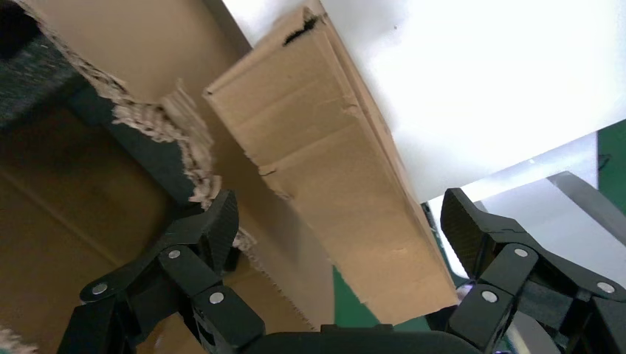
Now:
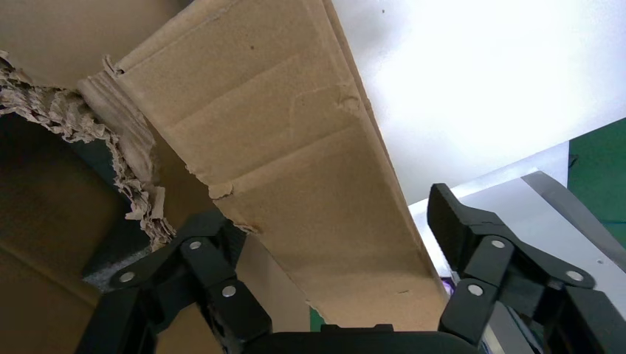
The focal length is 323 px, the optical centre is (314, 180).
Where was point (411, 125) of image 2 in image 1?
[422, 127]
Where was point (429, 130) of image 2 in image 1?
[439, 131]
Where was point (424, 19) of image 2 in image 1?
[429, 31]
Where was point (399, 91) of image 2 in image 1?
[408, 96]
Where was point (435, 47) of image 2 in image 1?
[440, 56]
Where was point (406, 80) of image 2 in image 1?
[415, 86]
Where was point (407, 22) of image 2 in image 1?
[413, 35]
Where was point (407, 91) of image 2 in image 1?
[416, 96]
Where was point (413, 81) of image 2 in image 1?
[421, 87]
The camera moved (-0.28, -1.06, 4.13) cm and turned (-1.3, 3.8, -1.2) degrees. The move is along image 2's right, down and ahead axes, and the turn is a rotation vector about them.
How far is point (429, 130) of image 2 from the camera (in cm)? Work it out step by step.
Match in image 1: (439, 131)
Lens distortion: small
Without the rotation = (439, 131) rotated by (1.3, -3.8, 1.2) degrees = (416, 127)
Parallax in x = 416 - 429 = -13 px
Pixels from centre = 416 - 314 = 102 px
Depth = (focal length · move right - pixels from centre · move ahead) / parallax = (323 · (-0.28) - 102 · 4.13) / (-13) = (-90.44 - 421.26) / (-13) = -511.7 / (-13) = 39.4 cm
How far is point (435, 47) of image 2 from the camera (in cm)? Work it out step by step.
Match in image 1: (440, 56)
Lens distortion: small
Without the rotation = (440, 56) rotated by (1.3, -3.8, 1.2) degrees = (419, 53)
Parallax in x = 419 - 435 = -16 px
Pixels from centre = 419 - 314 = 105 px
Depth = (focal length · move right - pixels from centre · move ahead) / parallax = (323 · (-0.28) - 105 · 4.13) / (-16) = (-90.44 - 433.65) / (-16) = -524.09 / (-16) = 32.8 cm
